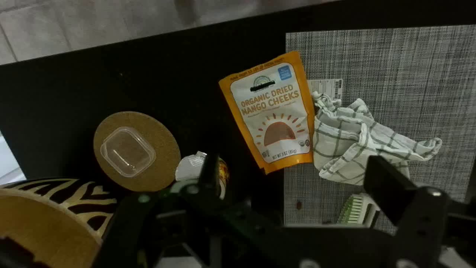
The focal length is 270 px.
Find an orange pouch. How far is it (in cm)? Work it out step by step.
Position in the image: (275, 111)
Endpoints: (257, 65), (295, 164)
Apparent size = sqrt((295 - 257)**2 + (164 - 65)**2) = 106 px
Actual size ~ 17.6 cm
Depth = focal length * actual size / apparent size = 270 * 17.6 / 106 = 44.8 cm
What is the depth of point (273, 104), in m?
0.466
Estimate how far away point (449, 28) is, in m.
0.401
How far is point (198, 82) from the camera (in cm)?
48.5
